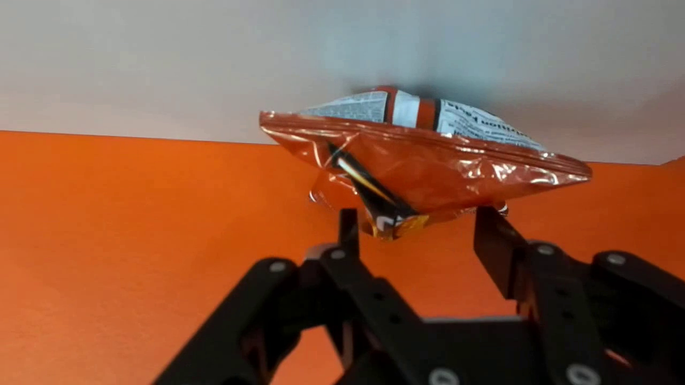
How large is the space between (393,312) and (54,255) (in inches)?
10.63

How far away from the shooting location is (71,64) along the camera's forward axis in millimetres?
215

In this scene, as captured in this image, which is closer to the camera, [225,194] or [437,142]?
[437,142]

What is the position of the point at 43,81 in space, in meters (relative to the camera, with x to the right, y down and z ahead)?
(-0.177, -0.066, 0.231)

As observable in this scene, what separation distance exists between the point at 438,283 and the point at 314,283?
0.511ft

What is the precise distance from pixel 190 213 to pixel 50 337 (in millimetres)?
112

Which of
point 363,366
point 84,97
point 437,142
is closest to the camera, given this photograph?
point 363,366

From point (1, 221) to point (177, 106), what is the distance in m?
0.15

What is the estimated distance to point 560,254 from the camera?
123 mm

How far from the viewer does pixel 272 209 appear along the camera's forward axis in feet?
0.91

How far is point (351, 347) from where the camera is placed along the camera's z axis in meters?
0.10

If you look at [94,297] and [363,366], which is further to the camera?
[94,297]

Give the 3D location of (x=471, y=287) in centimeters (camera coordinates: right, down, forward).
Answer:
(8.1, 6.0, 25.3)

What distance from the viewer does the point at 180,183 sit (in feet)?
0.93

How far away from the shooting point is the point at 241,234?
270 mm

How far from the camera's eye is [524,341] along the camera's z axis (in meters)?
0.09

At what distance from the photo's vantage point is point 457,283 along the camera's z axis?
0.833ft
